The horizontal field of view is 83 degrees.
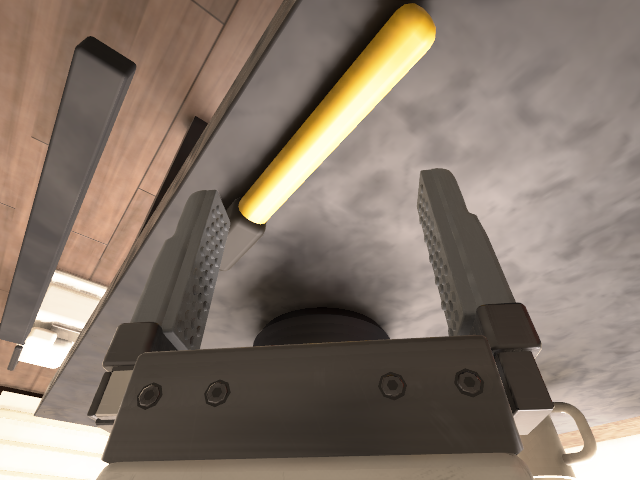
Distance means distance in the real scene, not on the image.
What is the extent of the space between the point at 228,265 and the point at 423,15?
16.6 centimetres

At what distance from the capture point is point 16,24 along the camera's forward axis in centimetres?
82.4

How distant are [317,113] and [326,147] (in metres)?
0.016

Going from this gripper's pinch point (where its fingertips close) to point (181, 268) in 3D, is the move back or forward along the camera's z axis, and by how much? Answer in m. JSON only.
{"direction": "back", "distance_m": 0.027}

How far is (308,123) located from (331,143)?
0.045 feet

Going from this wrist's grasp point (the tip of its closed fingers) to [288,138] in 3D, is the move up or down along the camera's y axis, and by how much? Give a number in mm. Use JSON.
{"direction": "up", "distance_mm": 37}

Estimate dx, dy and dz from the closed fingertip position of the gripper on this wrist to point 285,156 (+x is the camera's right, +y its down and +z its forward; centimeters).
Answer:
(-1.6, -2.5, 4.7)

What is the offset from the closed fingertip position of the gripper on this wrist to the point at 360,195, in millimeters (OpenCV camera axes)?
(24, -11, 84)

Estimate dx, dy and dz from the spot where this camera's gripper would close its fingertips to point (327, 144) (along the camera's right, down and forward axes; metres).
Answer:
(0.004, -0.029, 0.038)

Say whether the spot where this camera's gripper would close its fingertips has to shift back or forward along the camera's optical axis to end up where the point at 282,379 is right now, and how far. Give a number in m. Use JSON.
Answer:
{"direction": "back", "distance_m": 0.063}

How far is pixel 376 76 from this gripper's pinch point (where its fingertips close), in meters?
0.057

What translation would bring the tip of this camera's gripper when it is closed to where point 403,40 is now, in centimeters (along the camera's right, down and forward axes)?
(3.1, -5.9, 0.6)

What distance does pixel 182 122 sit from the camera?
1.000 meters

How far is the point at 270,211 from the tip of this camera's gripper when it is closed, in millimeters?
75

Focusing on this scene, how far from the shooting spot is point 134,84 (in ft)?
3.029

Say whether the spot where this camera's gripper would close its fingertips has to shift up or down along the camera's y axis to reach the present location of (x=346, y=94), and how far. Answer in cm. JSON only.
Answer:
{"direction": "up", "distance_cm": 4.5}

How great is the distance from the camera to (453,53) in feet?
0.509

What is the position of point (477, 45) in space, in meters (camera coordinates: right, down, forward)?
(0.066, -0.082, 0.153)

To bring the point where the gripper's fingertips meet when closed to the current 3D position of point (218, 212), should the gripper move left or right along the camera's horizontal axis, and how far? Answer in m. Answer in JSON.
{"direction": "left", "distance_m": 0.034}

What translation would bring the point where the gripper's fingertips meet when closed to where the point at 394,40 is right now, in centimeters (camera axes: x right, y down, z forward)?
(2.8, -5.9, 0.6)
